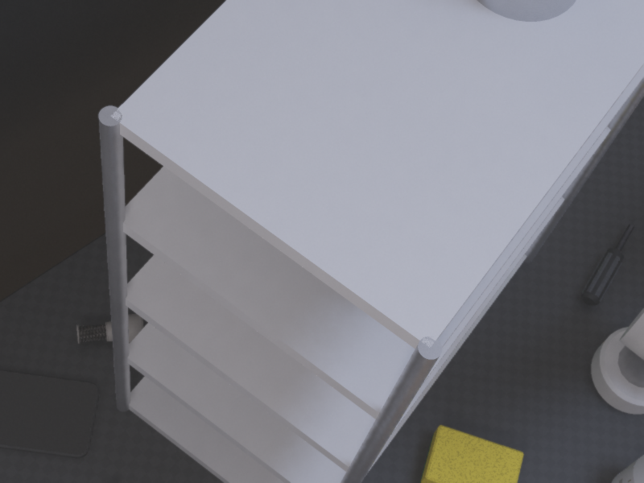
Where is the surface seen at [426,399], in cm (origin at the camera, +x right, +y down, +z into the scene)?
(10.6, 16.1, 126.6)

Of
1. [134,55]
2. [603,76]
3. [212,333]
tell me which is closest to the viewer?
[603,76]

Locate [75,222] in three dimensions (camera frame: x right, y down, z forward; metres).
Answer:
(-0.296, -0.023, 1.492)

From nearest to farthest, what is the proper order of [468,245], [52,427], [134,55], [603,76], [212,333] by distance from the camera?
[468,245] < [603,76] < [212,333] < [52,427] < [134,55]

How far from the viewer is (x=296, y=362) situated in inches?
38.02

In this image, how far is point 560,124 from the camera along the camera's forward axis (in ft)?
2.526

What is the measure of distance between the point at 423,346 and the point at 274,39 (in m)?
0.217

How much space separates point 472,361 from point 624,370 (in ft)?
0.505

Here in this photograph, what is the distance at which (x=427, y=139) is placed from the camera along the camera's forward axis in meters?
0.753

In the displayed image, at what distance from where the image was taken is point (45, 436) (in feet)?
3.908

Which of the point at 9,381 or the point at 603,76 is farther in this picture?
the point at 9,381

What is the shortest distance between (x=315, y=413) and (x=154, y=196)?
216 mm

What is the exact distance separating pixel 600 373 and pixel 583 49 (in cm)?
55.4

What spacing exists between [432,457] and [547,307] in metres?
0.228

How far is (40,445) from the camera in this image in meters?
1.187

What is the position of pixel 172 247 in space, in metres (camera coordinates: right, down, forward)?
(-0.102, 0.004, 0.847)

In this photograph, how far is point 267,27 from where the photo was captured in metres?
0.773

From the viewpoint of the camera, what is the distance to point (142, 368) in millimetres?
1088

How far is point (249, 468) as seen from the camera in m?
1.198

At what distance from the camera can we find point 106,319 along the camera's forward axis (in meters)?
1.259

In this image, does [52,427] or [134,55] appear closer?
[52,427]

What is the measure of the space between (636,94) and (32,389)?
2.065 ft

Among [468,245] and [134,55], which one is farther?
[134,55]
